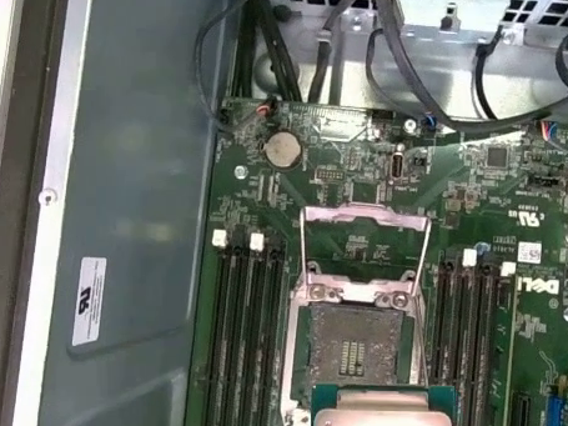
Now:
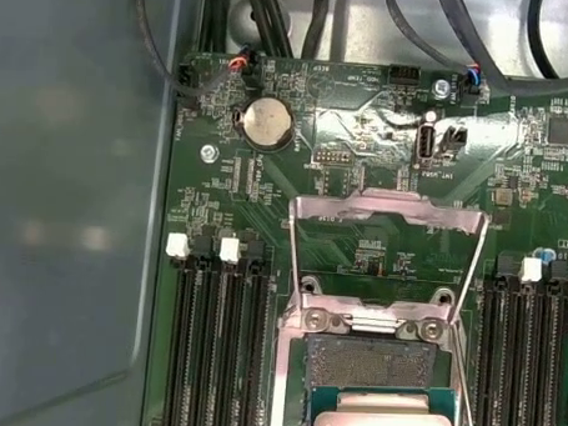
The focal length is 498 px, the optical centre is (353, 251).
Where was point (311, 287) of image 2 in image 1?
[314, 269]
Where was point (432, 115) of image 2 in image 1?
[402, 146]
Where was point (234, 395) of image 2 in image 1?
[258, 346]
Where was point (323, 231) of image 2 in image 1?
[323, 229]
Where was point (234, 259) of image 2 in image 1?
[259, 248]
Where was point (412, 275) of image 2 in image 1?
[387, 261]
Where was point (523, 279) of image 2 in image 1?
[464, 264]
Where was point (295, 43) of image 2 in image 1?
[303, 87]
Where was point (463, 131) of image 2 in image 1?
[424, 158]
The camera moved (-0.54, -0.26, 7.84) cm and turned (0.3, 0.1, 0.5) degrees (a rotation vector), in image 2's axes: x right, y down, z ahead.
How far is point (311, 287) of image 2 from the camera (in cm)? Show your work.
Match in image 1: (314, 269)
Lens distortion: small
With the camera's turn undone = (314, 269) rotated by (-0.3, -0.1, -0.5) degrees = (313, 272)
Disparity in y = 272 - 287 = -15 px
Pixels from centre = 272 - 251 = 21 px
Depth = (focal length * move down - pixels from centre * move ahead) / disparity = (498 * (-0.26) - 21 * 7.84) / (-15) = (-129.48 - 164.64) / (-15) = -294.12 / (-15) = 19.6 cm
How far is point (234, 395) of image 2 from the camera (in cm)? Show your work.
Match in image 1: (258, 346)
Lens distortion: small
With the camera's turn undone = (258, 346) rotated by (-0.3, -0.1, -0.5) degrees = (258, 350)
Disparity in y = 350 - 395 = -45 px
Pixels from centre = 350 - 251 = 99 px
Depth = (focal length * move down - pixels from centre * move ahead) / disparity = (498 * (-0.26) - 99 * 7.84) / (-45) = (-129.48 - 776.16) / (-45) = -905.64 / (-45) = 20.1 cm
